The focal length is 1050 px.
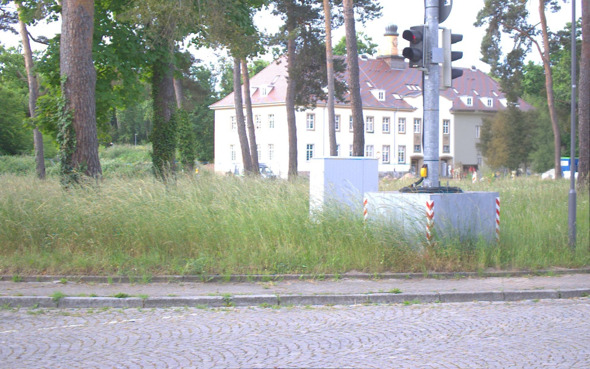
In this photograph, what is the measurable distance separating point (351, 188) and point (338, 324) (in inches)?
261

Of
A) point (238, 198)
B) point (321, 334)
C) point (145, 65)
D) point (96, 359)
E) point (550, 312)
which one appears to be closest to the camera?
point (96, 359)

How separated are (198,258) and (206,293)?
53.2 inches

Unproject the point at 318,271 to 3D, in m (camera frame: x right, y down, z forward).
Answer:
(0.34, 1.20, 13.91)

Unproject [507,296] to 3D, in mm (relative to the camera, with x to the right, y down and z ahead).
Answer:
(2600, 1390, 12765)

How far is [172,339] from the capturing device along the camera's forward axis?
9596 mm

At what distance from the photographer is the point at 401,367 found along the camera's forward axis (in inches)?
321

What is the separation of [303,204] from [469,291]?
294cm

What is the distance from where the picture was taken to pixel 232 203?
15616mm

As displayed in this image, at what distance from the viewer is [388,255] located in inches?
560

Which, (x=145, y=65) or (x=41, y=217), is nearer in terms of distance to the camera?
(x=41, y=217)

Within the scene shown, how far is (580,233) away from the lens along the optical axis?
15.2m

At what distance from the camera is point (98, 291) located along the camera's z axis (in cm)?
1304

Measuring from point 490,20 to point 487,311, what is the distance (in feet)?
225

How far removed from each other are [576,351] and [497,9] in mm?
71090

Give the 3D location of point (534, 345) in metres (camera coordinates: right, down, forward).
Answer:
(2.13, 1.44, 9.28)

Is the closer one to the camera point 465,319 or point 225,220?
point 465,319

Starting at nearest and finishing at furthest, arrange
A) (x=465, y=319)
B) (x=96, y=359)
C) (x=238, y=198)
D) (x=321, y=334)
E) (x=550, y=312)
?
(x=96, y=359) < (x=321, y=334) < (x=465, y=319) < (x=550, y=312) < (x=238, y=198)

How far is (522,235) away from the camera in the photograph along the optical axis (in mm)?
15196

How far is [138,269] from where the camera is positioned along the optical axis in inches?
540

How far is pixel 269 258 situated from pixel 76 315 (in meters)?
3.24

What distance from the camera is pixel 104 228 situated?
47.2ft

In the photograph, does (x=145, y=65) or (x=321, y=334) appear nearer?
(x=321, y=334)
